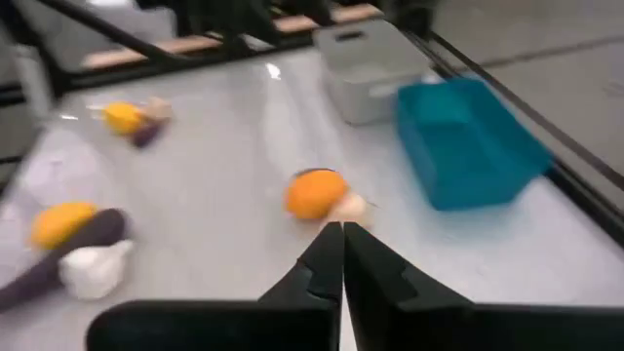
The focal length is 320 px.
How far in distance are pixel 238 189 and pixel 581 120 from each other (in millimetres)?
2091

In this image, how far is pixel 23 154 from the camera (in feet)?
1.69

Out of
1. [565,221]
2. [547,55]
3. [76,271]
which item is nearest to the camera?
[76,271]

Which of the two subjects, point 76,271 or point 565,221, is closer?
point 76,271

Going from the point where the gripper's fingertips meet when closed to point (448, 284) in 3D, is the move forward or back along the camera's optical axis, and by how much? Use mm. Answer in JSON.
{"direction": "forward", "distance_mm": 212}

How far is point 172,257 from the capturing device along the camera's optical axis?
0.36m

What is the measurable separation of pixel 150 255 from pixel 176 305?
381mm

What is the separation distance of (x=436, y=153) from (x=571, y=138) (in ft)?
5.62

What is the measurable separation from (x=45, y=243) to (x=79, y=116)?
1.076 ft

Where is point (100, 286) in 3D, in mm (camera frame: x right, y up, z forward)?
(-215, -110, 319)

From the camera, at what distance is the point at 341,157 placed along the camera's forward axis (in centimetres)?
45.4

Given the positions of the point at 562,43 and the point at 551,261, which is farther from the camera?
the point at 562,43

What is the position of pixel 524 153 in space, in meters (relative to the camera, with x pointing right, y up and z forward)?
(0.251, 0.029, 0.372)

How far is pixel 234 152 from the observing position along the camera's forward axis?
478 mm

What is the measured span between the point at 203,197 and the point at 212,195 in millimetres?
12

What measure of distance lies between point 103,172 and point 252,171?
22.7 centimetres

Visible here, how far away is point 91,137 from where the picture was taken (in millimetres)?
530

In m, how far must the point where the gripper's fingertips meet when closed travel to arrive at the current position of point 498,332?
0.07

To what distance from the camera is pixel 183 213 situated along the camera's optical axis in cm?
40.5

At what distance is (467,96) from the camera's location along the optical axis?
45.9 centimetres

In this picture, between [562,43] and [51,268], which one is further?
[562,43]

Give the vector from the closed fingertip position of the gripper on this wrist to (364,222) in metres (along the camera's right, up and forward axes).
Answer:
(0.046, -0.031, 0.237)

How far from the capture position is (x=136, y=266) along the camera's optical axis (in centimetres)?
35.7

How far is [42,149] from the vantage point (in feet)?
1.70

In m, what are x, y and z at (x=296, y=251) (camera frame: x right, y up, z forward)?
(-0.017, -0.083, 0.358)

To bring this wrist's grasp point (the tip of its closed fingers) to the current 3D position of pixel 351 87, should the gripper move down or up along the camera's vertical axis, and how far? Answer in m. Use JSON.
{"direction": "up", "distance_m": 0.145}

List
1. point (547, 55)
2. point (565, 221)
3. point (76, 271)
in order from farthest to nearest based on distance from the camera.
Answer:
point (547, 55), point (565, 221), point (76, 271)
